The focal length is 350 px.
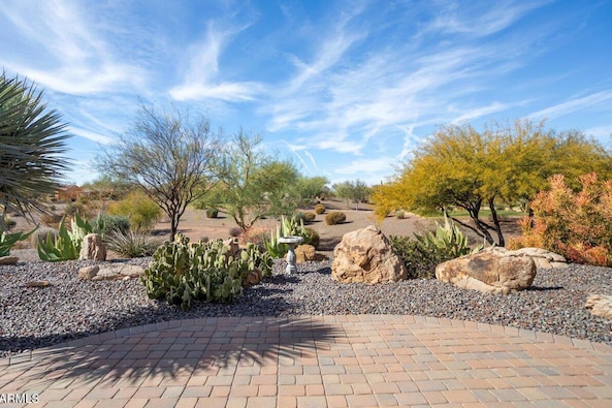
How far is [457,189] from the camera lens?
1257 cm

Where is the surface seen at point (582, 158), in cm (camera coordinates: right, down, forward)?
(1040, -171, 1340)

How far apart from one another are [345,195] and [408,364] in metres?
47.3

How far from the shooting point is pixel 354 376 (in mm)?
3287

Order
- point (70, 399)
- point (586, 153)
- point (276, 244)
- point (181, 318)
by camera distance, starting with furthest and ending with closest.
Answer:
point (586, 153)
point (276, 244)
point (181, 318)
point (70, 399)

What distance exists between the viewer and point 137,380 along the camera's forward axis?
10.3 ft

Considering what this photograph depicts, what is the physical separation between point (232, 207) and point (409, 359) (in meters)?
16.2

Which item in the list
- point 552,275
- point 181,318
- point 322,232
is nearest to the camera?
point 181,318

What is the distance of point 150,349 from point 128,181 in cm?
1325

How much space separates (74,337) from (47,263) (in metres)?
4.96

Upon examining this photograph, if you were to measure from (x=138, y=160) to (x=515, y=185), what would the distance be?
14455mm

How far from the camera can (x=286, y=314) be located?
499 centimetres

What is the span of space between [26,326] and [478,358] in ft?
17.6

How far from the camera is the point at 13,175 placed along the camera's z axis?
13.2 ft

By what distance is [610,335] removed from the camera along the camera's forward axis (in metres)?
4.24

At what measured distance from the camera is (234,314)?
4.98 m

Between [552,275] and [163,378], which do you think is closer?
[163,378]

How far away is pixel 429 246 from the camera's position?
7.80 metres

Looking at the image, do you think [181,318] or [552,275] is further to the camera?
[552,275]

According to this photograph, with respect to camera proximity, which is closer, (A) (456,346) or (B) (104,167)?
(A) (456,346)

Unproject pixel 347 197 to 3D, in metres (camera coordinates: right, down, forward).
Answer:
(5.95, -0.90, 50.72)

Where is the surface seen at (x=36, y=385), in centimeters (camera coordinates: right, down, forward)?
(-239, 161, 304)

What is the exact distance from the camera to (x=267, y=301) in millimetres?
5595
